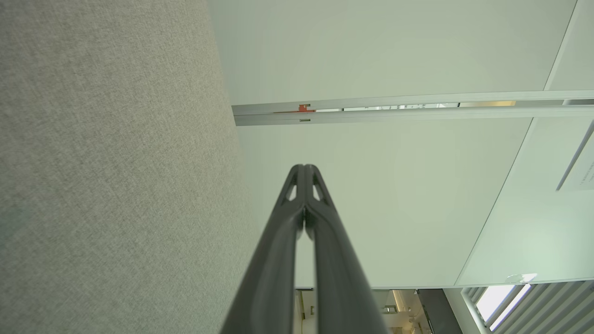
1. How do the spot at (315, 64) and the spot at (146, 159) compare, which is closer to the camera?
(A) the spot at (146, 159)
(B) the spot at (315, 64)
A
2. The spot at (516, 266) is how far from the camera?
(A) 150.9 cm
(B) 101.6 cm
(C) 332.5 cm
(D) 224.0 cm
B
3. Could you figure out which of the spot at (55, 168) and the spot at (549, 149) is farther away?
(A) the spot at (549, 149)
(B) the spot at (55, 168)
A
